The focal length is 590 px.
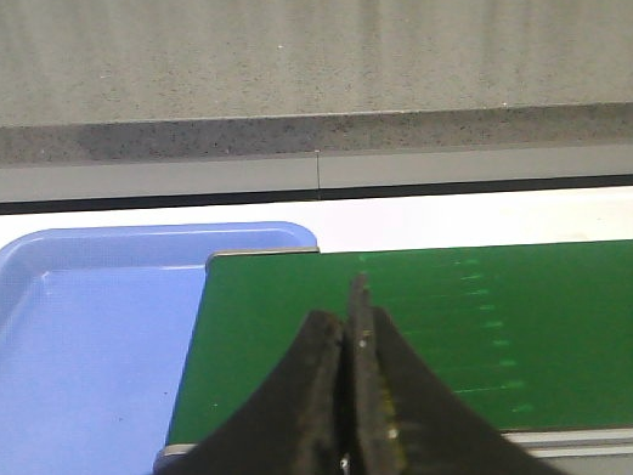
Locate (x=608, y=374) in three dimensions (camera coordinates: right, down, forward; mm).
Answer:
(156, 73, 318)

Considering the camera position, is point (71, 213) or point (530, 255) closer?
point (530, 255)

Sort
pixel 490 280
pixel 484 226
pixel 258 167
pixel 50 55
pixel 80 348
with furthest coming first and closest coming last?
pixel 50 55 > pixel 258 167 > pixel 484 226 > pixel 80 348 > pixel 490 280

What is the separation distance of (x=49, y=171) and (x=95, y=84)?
0.106 meters

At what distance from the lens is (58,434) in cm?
39.1

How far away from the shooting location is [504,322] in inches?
13.99

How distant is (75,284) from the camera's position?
1.677ft

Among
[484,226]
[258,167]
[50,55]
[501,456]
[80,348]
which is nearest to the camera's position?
[501,456]

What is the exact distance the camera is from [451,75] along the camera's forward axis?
61.6cm

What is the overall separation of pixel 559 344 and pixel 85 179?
460 mm

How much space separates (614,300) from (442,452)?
1.119 ft

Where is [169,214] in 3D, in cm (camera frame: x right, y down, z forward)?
(-14.5, -2.3, 59.5)

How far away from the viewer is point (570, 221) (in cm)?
55.0

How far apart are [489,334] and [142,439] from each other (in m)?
0.222

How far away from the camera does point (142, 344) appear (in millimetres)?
450

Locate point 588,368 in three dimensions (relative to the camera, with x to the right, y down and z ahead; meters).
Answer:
(0.148, 0.071, 0.322)

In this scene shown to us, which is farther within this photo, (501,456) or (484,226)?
(484,226)

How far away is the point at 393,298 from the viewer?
37.9 centimetres

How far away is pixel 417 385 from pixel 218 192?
0.539 metres

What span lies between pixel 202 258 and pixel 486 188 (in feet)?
0.957

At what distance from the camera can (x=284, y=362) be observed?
0.096 meters

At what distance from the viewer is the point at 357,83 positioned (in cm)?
60.4

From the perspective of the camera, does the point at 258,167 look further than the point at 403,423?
Yes
